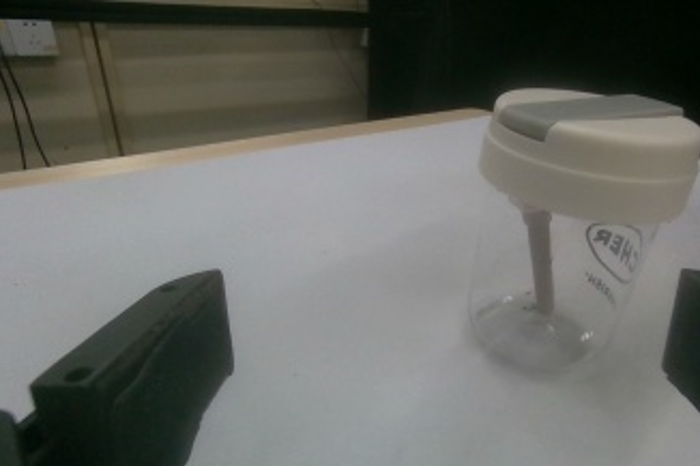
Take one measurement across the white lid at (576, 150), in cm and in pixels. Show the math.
True span ≈ 7.4 cm
Opposite edges: (487, 133), (694, 174)
Span in the image = √((694 − 487)² + (174 − 133)²) = 211 px
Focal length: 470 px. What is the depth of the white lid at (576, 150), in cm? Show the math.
Depth = focal length × true span ÷ span in the image = 470 × 7.4 ÷ 211 = 16.5 cm
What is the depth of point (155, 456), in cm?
6.7
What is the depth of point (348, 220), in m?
0.339
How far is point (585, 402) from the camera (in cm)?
20.8
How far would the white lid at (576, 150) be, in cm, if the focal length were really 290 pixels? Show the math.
Depth = focal length × true span ÷ span in the image = 290 × 7.4 ÷ 211 = 10.2 cm
